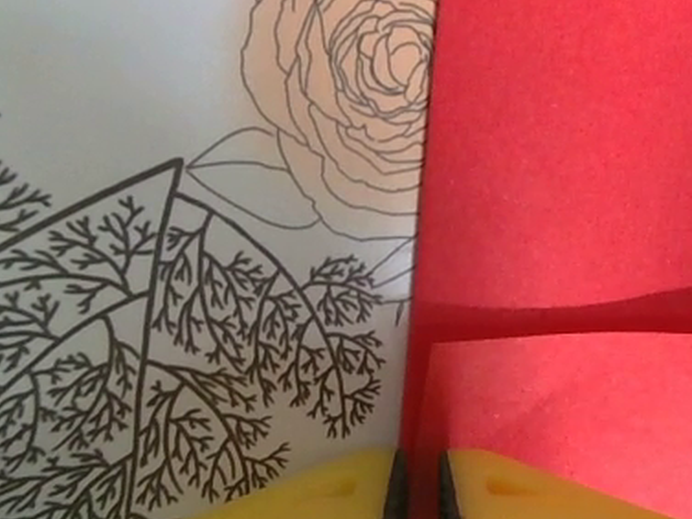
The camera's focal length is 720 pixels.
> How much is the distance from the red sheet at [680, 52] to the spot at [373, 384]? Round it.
The distance of the red sheet at [680, 52] from the spot at [373, 384] is about 6 cm.
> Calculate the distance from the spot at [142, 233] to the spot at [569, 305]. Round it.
The vector from the spot at [142, 233] to the spot at [569, 305] has a length of 6 cm.
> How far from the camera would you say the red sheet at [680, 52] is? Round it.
The distance between the camera and the red sheet at [680, 52] comes out to 10 cm.
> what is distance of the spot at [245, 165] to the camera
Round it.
The spot at [245, 165] lies at roughly 8 cm from the camera.
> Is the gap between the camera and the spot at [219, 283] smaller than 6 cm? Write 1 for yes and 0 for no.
0
